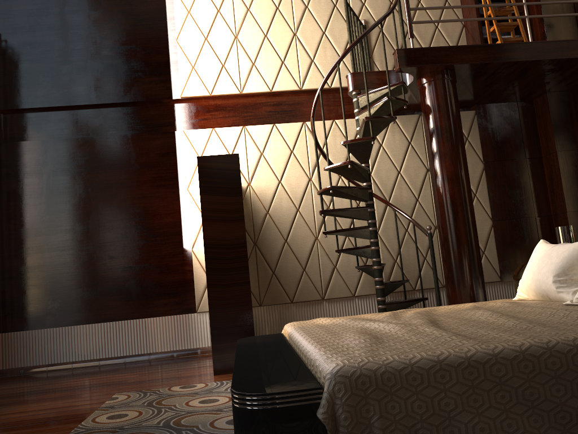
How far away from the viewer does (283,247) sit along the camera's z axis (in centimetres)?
484

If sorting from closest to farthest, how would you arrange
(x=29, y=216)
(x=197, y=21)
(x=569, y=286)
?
(x=569, y=286) → (x=29, y=216) → (x=197, y=21)

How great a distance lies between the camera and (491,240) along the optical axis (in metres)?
5.02

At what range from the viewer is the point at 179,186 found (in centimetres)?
485

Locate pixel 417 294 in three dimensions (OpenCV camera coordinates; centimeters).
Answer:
(126, 76, 490)

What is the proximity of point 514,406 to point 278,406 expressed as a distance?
60cm

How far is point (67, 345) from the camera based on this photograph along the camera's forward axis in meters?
4.56

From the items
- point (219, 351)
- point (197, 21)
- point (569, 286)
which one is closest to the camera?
point (569, 286)

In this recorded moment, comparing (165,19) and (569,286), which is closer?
(569,286)

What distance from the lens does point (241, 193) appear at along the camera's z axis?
3630mm

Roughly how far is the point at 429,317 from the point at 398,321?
5.2 inches

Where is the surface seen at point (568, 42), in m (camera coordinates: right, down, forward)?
(2.35, -1.47, 4.21)

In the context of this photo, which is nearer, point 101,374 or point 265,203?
point 101,374

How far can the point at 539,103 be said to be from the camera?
16.9 ft

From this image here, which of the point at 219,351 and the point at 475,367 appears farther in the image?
the point at 219,351

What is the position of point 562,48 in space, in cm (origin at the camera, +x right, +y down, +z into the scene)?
(230, -141, 420)

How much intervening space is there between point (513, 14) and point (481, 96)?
101cm

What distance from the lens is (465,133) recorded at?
202 inches

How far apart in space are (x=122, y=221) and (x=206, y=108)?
1.39m

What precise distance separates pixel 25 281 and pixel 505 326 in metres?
4.33

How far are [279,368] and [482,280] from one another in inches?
114

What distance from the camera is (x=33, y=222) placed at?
4683 millimetres

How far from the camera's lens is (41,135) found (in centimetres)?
486
